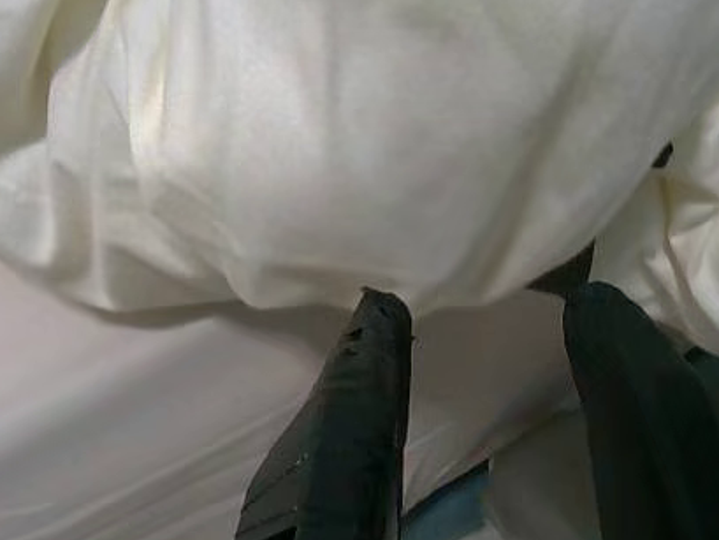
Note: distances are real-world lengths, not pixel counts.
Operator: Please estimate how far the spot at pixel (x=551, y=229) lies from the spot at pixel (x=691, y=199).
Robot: 6.0 cm
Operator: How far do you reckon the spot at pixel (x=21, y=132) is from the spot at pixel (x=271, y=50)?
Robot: 8.6 cm
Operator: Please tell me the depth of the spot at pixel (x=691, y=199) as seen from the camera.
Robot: 16.2 cm
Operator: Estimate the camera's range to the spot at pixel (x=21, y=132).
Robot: 16.5 cm
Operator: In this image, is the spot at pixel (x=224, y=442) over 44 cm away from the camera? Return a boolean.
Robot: false
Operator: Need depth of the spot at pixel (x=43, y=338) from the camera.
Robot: 19.7 cm
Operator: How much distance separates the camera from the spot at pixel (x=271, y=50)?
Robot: 10.6 cm
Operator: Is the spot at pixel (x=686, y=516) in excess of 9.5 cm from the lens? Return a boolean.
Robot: false
